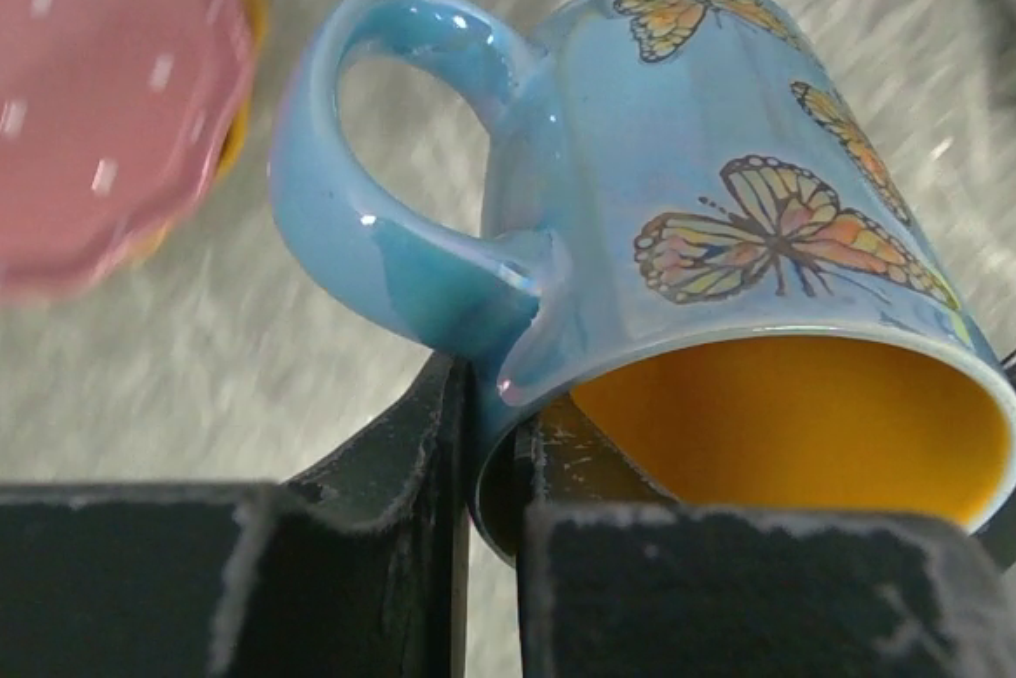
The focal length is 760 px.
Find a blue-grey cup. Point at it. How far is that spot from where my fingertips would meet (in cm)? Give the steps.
Where the fingertips would meet: at (504, 353), depth: about 14.9 cm
Blue-grey cup: at (697, 281), depth: about 9.8 cm
Ahead = object depth - fingertip depth = 9.8 - 14.9 = -5.1 cm
Right of the fingertips: about 2.7 cm
Down from the fingertips: about -1.5 cm
Total distance = sqrt(ahead^2 + right^2 + down^2) = sqrt((-5.1)^2 + 2.7^2 + (-1.5)^2) = 6.0 cm
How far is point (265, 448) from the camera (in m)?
0.34
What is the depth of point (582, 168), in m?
0.12
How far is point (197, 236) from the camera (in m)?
0.32
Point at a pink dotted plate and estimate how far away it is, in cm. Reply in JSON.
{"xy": [27, 58], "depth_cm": 26.6}
